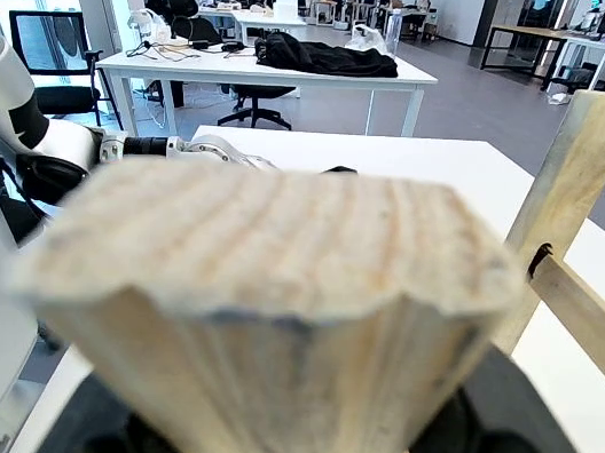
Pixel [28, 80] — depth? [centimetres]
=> 33.4 cm
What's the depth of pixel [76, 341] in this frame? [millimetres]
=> 47 mm
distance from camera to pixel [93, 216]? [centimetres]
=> 5.0 cm
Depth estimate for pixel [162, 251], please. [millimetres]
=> 46 mm
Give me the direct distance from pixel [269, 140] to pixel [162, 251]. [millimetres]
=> 788 mm
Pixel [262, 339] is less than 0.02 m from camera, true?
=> No
